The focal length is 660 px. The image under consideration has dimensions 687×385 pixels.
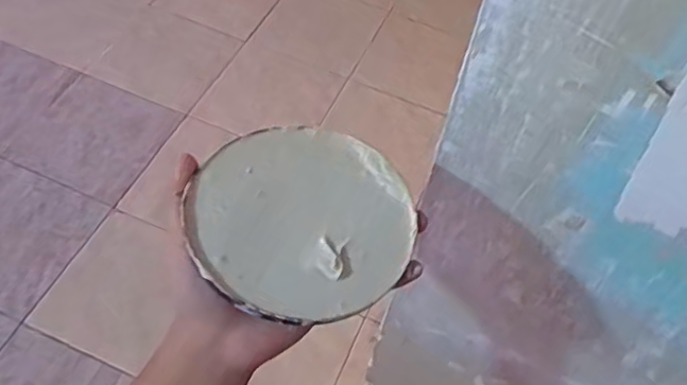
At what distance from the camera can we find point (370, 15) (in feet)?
7.981

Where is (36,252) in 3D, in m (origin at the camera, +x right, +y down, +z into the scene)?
(-0.820, 0.162, 1.773)

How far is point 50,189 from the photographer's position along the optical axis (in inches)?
74.15

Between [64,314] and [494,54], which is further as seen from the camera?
[64,314]

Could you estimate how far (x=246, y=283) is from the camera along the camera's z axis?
0.399 meters

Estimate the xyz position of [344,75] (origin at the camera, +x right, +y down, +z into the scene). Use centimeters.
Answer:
(0.4, -39.8, 225.4)

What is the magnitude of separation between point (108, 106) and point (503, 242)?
1.777 metres

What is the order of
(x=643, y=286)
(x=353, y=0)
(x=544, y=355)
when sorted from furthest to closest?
(x=353, y=0) > (x=544, y=355) > (x=643, y=286)

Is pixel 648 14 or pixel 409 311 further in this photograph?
pixel 409 311

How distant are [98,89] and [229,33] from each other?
484 millimetres

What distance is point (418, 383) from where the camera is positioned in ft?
4.916

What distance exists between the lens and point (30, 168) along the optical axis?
1911 mm

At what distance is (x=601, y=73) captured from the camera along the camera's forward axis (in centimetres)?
39.6

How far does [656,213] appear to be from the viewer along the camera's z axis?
463 mm

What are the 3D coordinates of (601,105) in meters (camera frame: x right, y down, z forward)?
(0.162, -0.055, 0.413)

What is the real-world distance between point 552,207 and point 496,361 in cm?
27.9

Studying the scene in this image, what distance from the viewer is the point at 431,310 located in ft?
2.255

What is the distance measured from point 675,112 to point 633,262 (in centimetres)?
15.6

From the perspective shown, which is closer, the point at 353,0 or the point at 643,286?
the point at 643,286

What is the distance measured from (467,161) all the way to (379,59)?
6.023ft

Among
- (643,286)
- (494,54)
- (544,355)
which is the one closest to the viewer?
(494,54)

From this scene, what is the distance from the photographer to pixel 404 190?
17.68 inches

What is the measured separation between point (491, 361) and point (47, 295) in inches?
53.67
